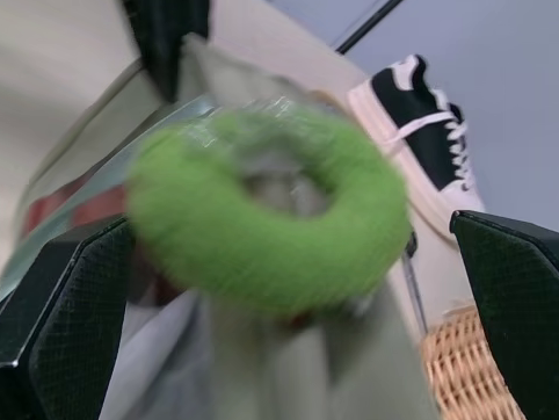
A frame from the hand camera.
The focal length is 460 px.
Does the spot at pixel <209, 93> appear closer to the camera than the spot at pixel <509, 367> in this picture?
no
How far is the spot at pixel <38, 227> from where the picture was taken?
15.1 centimetres
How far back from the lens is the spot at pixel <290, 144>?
11.3 centimetres
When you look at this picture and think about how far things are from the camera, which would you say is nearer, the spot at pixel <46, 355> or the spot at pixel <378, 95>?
the spot at pixel <46, 355>
